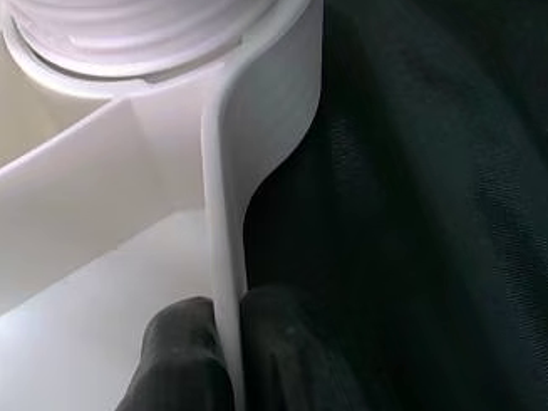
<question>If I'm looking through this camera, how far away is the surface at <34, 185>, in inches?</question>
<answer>~4.5 in</answer>
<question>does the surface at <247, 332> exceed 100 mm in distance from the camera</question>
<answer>no</answer>
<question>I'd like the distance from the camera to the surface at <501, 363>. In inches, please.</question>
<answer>~4.4 in</answer>
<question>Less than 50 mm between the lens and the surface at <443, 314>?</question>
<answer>no</answer>
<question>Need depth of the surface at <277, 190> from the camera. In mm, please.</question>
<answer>~136 mm</answer>
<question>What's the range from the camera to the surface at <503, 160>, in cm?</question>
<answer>~13.1 cm</answer>
